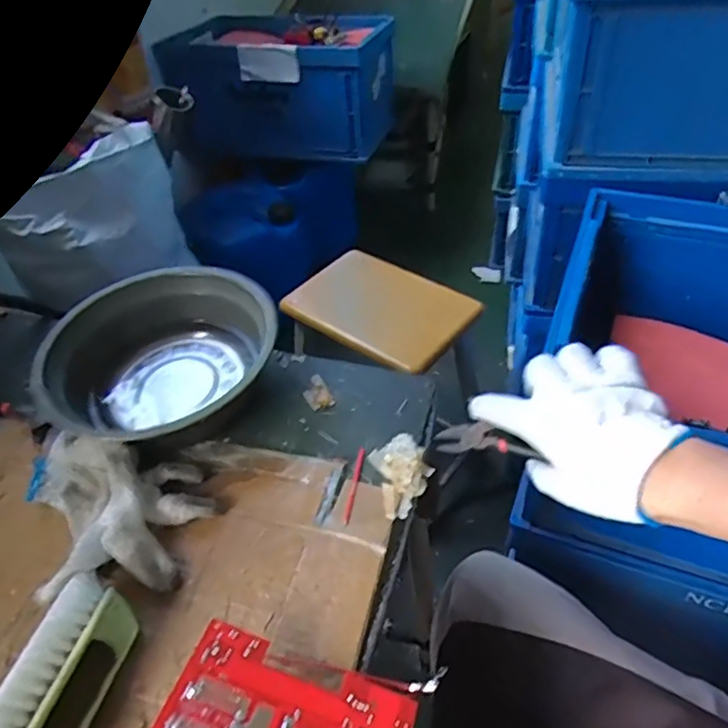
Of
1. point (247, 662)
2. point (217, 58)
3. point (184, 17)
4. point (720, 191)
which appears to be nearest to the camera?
point (247, 662)

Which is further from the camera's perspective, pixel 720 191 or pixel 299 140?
pixel 299 140

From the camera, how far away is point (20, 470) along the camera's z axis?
0.477 m

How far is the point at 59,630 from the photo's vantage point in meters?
0.332

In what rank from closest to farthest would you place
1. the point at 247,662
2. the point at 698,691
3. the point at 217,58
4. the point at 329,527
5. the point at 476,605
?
the point at 247,662 → the point at 329,527 → the point at 698,691 → the point at 476,605 → the point at 217,58

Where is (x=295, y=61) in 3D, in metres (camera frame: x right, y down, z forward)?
(-0.155, -0.681, 1.324)

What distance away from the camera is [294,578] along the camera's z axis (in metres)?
0.395

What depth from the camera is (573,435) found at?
381 millimetres

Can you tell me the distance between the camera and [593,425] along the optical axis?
370 millimetres

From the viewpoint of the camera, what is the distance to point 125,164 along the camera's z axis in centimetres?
91.4

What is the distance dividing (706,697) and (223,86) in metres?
1.478

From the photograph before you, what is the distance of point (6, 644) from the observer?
38.2cm

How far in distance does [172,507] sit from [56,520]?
0.100m

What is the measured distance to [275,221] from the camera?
1452 mm

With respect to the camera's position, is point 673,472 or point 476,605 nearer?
point 673,472

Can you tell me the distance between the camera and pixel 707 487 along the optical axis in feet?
1.075

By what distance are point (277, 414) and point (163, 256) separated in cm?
63.1

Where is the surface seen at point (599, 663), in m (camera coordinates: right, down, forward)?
(0.207, 0.264, 0.511)

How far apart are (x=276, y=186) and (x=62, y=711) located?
148.8cm

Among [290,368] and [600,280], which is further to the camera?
[600,280]

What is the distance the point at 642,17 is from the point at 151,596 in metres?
0.727

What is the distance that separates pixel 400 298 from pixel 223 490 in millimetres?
677

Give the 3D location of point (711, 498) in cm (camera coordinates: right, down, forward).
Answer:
(19.6, 7.6, 32.6)
